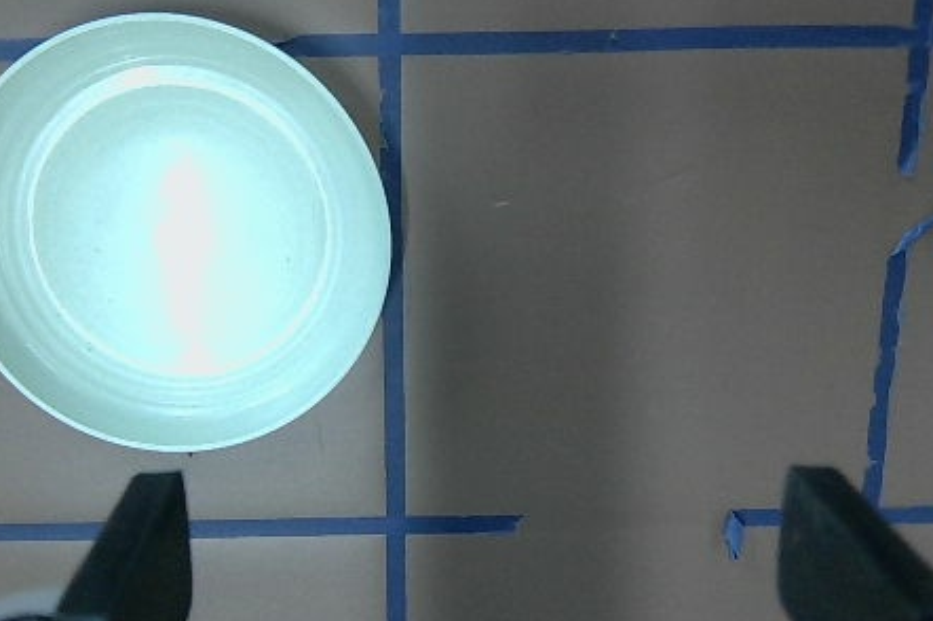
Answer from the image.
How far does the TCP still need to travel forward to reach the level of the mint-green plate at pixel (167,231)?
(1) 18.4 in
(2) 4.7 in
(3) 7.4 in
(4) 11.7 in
(4) 11.7 in
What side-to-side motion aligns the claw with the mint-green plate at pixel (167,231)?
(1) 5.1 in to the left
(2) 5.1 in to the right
(1) 5.1 in to the left
